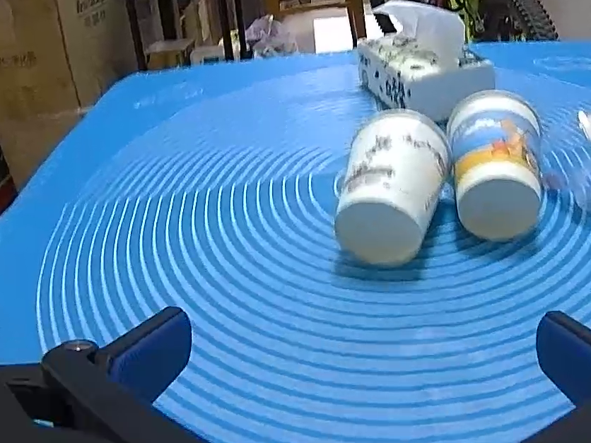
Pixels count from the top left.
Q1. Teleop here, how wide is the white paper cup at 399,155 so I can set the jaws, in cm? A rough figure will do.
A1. It's about 6 centimeters across.

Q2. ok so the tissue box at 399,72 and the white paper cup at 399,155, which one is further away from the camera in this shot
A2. The tissue box is the farther one.

